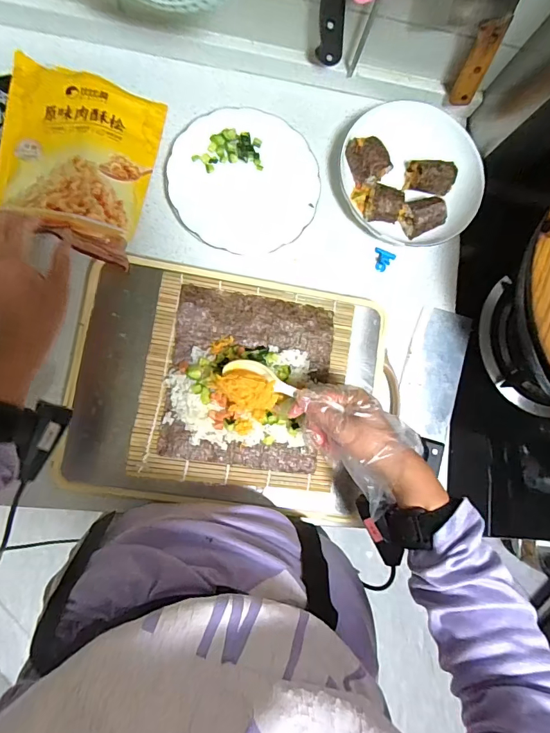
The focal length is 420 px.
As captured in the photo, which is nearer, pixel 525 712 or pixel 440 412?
pixel 525 712

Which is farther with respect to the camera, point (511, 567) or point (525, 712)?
point (511, 567)

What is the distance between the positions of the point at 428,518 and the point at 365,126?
1.595 feet

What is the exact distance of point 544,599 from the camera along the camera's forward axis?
1316 mm

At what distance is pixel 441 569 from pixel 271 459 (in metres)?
0.213

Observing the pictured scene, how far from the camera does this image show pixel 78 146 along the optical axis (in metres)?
0.489

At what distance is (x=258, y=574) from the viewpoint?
35.5 centimetres

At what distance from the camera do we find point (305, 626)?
1.031ft

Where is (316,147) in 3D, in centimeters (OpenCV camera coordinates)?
(5.6, -29.8, 57.8)

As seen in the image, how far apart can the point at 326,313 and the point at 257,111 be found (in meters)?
0.292

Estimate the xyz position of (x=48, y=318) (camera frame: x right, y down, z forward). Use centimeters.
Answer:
(-19.5, -4.2, 36.6)

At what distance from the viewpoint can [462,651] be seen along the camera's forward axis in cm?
34.2

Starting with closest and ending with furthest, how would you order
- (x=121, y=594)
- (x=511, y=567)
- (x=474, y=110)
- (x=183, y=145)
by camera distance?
1. (x=121, y=594)
2. (x=183, y=145)
3. (x=474, y=110)
4. (x=511, y=567)

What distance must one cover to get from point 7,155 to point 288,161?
13.30 inches

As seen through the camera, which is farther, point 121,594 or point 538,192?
point 538,192

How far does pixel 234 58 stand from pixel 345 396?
0.478 metres

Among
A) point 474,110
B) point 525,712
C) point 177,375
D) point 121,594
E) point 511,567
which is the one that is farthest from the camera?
point 511,567

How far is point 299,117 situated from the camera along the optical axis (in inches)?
22.89

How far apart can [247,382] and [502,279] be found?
1.341 ft

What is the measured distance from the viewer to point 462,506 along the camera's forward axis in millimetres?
374

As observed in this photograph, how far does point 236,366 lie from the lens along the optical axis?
45.8 cm

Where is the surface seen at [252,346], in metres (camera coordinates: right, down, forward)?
(-0.027, -0.023, 0.508)

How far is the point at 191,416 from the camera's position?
1.580ft
